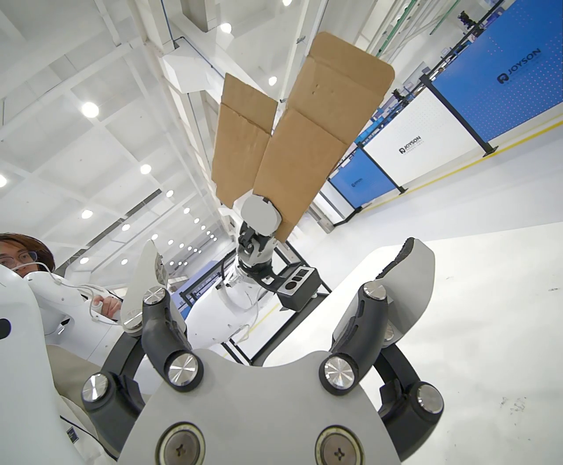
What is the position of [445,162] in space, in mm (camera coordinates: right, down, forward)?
(2308, -860, 2697)

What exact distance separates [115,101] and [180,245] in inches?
143.10

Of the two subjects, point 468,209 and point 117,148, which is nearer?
point 468,209

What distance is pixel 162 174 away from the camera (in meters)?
4.440

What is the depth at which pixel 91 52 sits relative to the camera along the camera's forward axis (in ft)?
7.232

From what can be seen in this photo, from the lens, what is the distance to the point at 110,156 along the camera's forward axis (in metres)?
3.358

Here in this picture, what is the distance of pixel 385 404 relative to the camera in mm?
72

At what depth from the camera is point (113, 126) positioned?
3073 mm

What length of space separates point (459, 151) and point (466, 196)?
3.128ft

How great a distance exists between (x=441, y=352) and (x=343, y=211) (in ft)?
14.527

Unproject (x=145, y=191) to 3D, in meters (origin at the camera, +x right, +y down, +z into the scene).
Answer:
(-2.693, -0.725, 4.417)

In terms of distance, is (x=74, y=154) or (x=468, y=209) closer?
(x=468, y=209)

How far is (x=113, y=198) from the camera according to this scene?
3963mm

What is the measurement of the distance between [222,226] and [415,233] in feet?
15.556

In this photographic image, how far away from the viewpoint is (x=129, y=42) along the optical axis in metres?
2.380

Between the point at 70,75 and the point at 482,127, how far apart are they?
4.680 metres

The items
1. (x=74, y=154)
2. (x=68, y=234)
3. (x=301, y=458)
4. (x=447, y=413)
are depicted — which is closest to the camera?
(x=301, y=458)

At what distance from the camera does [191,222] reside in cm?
574.1

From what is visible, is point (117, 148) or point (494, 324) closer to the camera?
point (494, 324)

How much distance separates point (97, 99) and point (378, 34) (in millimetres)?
5318

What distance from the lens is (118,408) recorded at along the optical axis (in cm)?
5.7

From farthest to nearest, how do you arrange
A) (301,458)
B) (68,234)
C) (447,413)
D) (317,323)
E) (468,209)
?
1. (68,234)
2. (468,209)
3. (317,323)
4. (447,413)
5. (301,458)

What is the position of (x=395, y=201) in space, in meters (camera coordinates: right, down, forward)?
(1.957, -0.391, 3.330)
